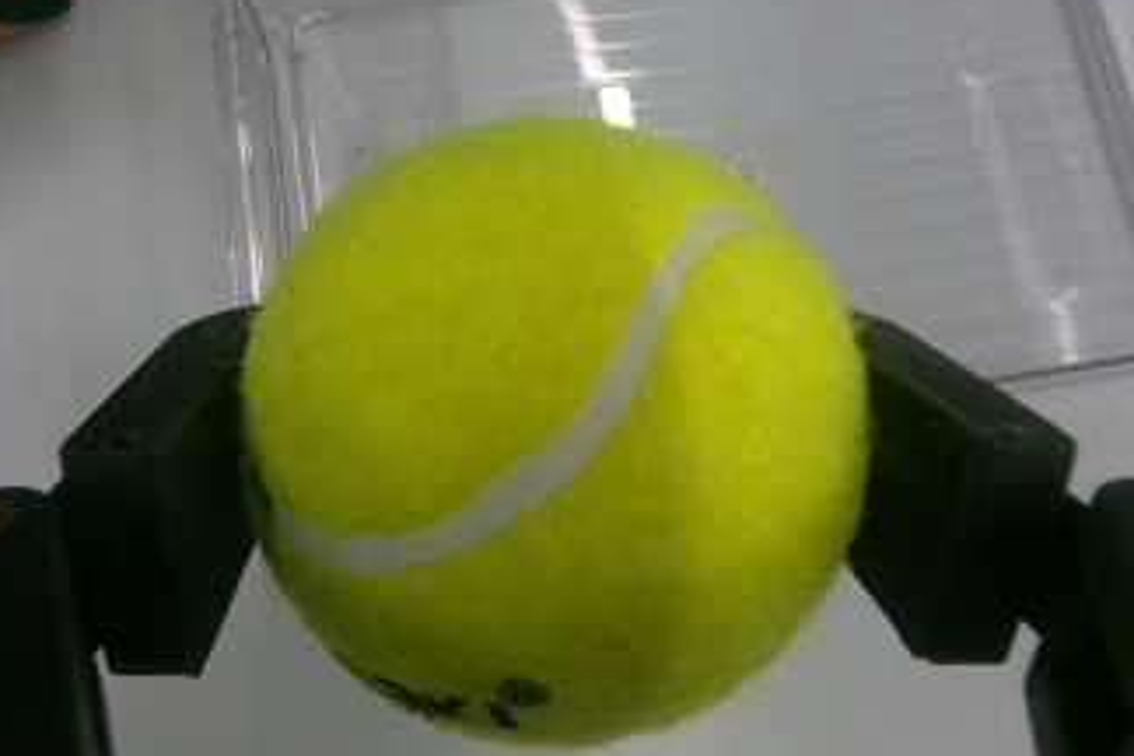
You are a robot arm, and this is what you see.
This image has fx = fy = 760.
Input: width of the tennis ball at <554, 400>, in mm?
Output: 62 millimetres
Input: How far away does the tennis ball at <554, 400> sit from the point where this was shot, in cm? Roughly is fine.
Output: 6 centimetres
